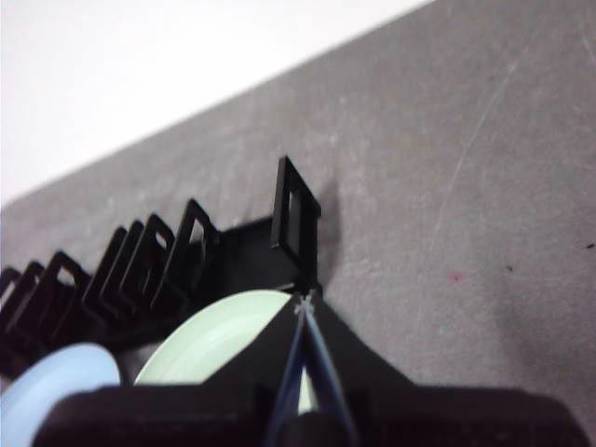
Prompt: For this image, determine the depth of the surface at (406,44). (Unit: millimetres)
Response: The camera is 594 millimetres from the surface at (406,44).

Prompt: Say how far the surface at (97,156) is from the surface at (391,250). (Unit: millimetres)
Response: Looks like 745 millimetres.

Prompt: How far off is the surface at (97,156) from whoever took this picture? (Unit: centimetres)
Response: It's roughly 88 centimetres from the lens.

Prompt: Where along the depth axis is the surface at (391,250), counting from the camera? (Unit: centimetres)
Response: It's 36 centimetres away.

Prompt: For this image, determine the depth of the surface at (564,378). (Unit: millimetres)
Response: The camera is 242 millimetres from the surface at (564,378).

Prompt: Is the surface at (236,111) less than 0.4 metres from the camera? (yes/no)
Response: no

